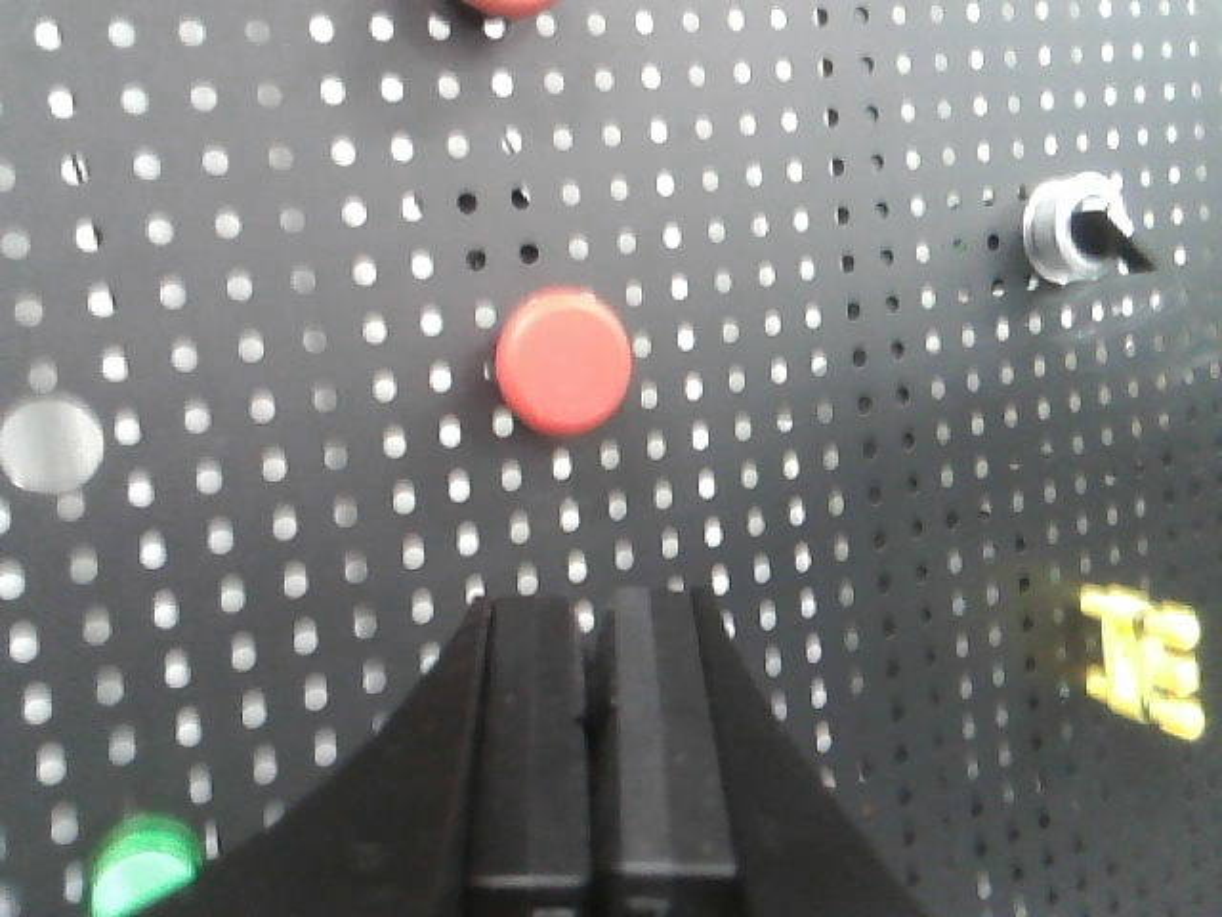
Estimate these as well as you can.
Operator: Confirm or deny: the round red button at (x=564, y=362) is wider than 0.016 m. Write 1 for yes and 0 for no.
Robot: 1
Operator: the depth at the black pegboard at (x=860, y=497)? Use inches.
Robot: 12.7 in.
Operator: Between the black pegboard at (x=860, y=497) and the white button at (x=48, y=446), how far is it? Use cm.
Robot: 24.2 cm.
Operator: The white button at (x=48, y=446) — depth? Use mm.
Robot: 229 mm.
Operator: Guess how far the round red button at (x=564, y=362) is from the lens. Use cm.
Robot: 25.6 cm.
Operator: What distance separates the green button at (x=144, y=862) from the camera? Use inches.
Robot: 9.1 in.
